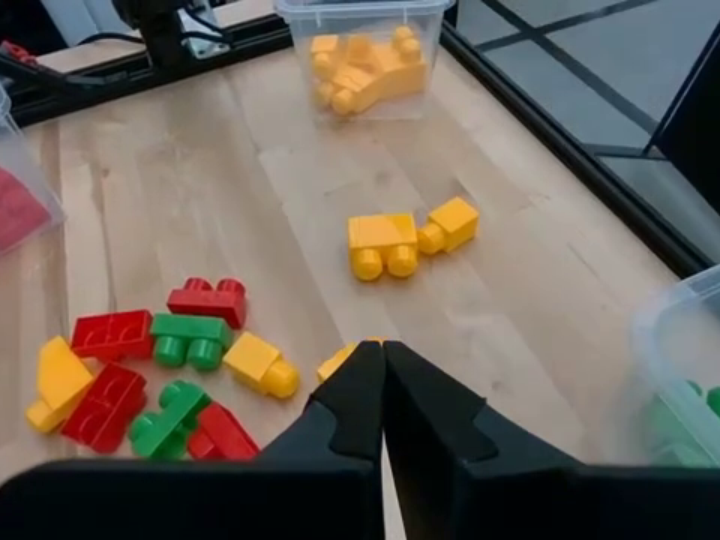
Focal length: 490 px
[request] From the camera's view, to catch the yellow block located at 450,227 before it topples sideways into the long green block located at 194,336, put the support on its left or right side?
[reply] Left
[request] If one sentence says the long green block located at 194,336 is not left of centre and another says the long green block located at 194,336 is not right of centre, which sentence is wrong, the second or the first?
[reply] The first
